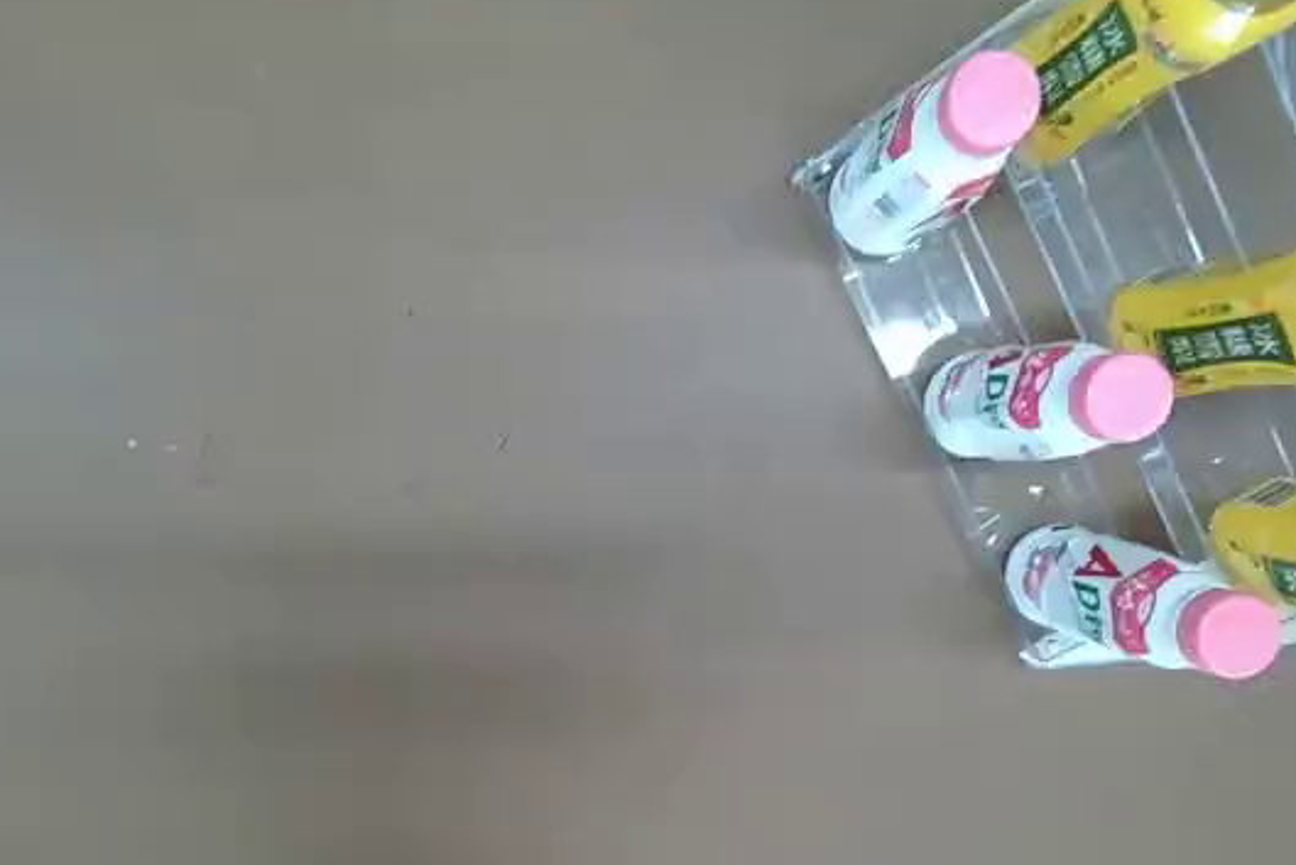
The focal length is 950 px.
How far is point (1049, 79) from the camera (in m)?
0.430
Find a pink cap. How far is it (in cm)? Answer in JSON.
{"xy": [988, 111], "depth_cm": 39.7}
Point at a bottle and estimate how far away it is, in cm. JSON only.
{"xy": [934, 148], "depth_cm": 42.5}
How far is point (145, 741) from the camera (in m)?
0.638
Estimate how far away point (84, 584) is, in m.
0.624
